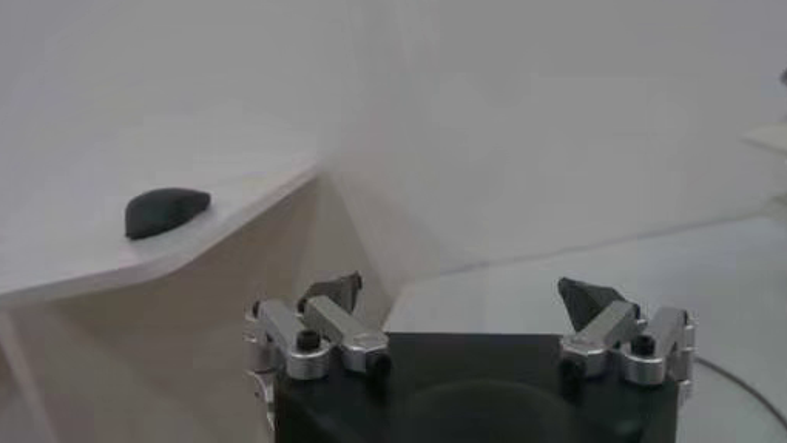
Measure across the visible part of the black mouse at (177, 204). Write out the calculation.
True span ≈ 8.8 cm
Endpoints: (125, 222), (208, 194)
Span in pixels = sqrt((208 - 125)^2 + (222 - 194)^2) = 88 px
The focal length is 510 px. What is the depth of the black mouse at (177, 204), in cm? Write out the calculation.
Depth = focal length * true span / span in pixels = 510 * 8.8 / 88 = 51.0 cm
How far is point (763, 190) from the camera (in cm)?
66.5
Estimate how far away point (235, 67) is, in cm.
70.0
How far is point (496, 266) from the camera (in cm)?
72.1
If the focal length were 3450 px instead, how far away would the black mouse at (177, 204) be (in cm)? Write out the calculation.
Depth = focal length * true span / span in pixels = 3450 * 8.8 / 88 = 345.0 cm
